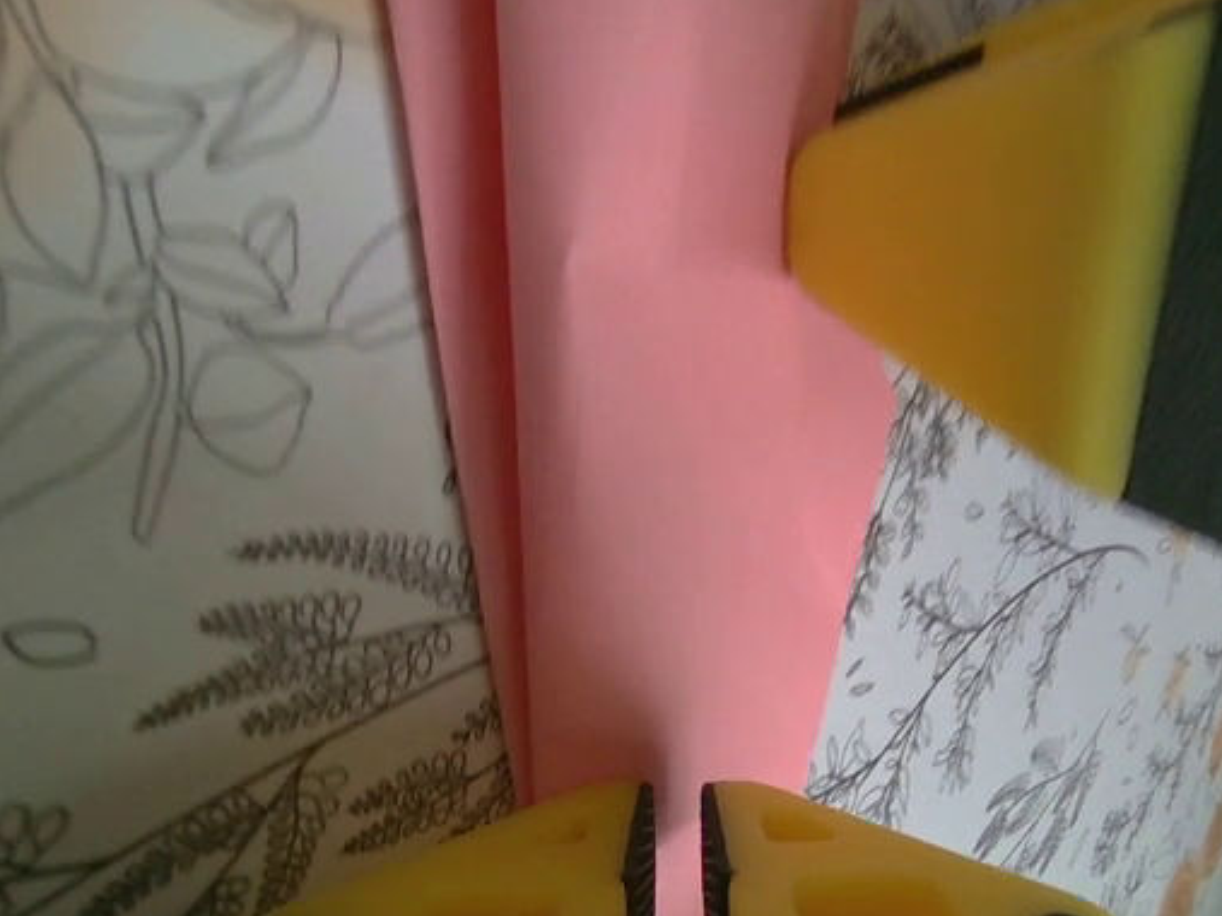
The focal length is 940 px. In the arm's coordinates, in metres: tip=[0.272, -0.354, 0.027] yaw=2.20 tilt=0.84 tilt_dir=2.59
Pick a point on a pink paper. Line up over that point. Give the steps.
Pink paper: at (666, 538)
Spot straight below the gripper: (616, 791)
Error right in the picture ≈ 0.007 m
Error up in the picture ≈ 0.027 m
Picture right, in the arm's axes = (cos(yaw), sin(yaw)) = (cos(2.20), sin(2.20)) = (-0.589, 0.808)
Picture up, in the arm's axes = (-sin(yaw), cos(yaw)) = (-0.808, -0.589)
Move = error right · picture right + error up · picture up = 0.007 · (-0.589, 0.808) + 0.027 · (-0.808, -0.589) = (-0.026, -0.010) m
Goal = tip + move = (0.272, -0.354) + (-0.026, -0.010) = (0.246, -0.364) m
Length of the move = √((-0.026)² + (-0.010)²) = 0.028 m
Already lined up (within 0.02 m)? 0.028 ≥ 0.02, so no
